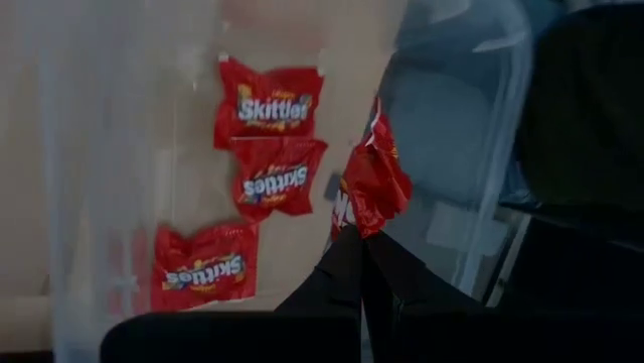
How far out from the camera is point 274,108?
0.790 feet

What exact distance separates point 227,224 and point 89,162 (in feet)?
0.33

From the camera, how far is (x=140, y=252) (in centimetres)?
24.2

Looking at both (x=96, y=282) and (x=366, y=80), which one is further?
(x=366, y=80)

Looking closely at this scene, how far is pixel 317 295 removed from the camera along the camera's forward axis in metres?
0.06

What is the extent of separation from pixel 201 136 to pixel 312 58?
0.348 feet

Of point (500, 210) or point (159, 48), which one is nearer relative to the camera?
point (159, 48)

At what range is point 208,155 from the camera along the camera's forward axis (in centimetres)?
24.6

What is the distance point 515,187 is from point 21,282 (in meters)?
0.74

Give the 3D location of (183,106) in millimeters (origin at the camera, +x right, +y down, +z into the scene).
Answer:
(-99, -55, 229)

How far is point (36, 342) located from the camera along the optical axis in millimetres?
227

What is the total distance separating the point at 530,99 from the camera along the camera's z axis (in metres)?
0.57

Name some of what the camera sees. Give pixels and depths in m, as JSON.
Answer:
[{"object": "red packet", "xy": [374, 182], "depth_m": 0.097}]

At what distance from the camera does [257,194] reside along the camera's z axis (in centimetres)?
24.7

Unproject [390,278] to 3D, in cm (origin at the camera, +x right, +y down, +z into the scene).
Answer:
(1.4, 2.0, 6.9)

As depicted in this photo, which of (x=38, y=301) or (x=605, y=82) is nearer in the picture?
(x=38, y=301)

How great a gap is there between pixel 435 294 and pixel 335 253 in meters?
0.03

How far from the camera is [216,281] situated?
0.26 metres
